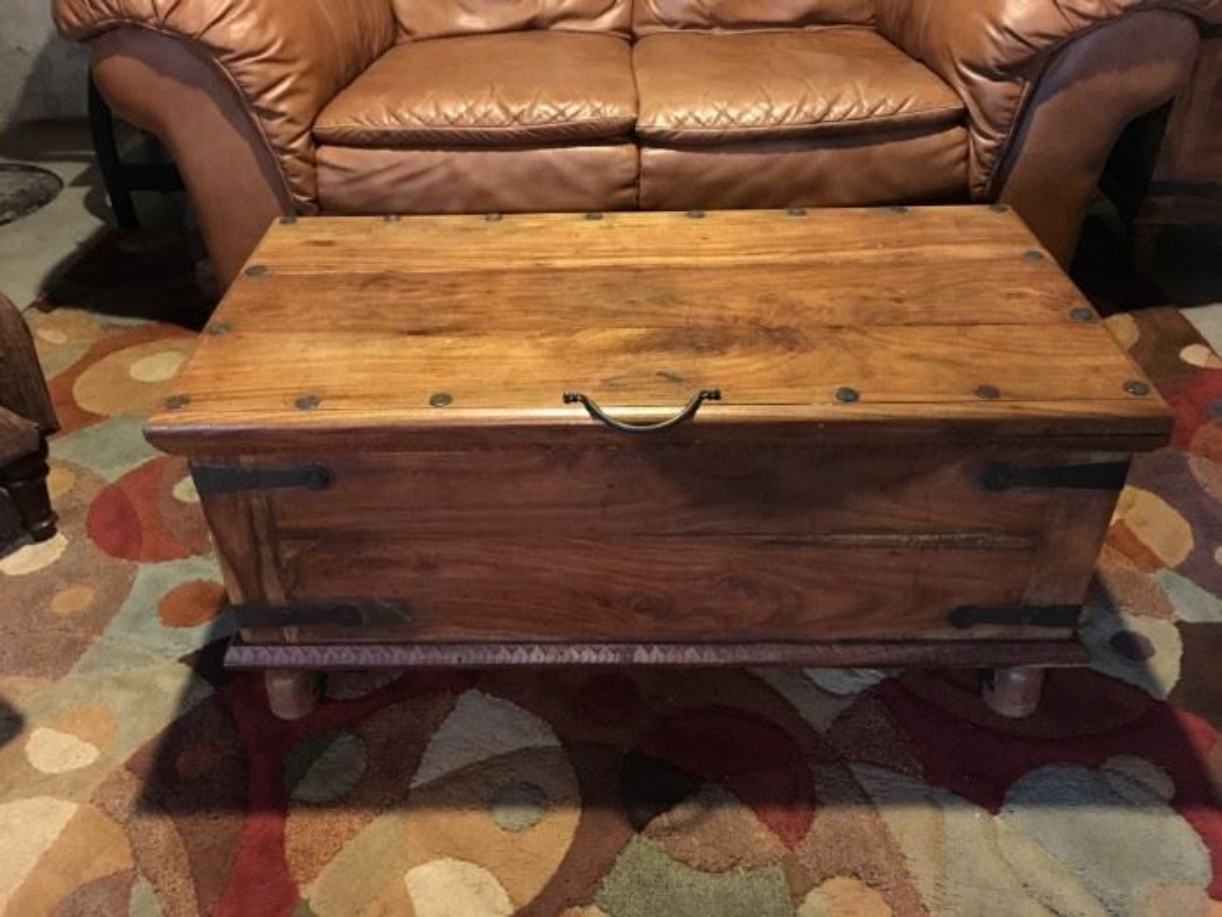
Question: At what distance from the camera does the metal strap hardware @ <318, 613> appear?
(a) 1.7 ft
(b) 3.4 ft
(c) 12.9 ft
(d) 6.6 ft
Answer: d

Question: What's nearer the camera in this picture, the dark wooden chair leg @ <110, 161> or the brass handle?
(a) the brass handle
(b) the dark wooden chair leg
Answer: a

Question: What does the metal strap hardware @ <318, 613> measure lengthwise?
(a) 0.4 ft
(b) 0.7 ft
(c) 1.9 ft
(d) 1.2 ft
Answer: b

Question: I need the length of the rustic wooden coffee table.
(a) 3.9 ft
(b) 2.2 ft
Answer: a

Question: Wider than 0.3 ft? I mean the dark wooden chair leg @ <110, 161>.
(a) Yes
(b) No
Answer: b

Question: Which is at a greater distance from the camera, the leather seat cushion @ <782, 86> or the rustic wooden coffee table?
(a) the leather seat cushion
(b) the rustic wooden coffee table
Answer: a

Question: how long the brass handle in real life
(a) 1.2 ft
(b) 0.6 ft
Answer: b

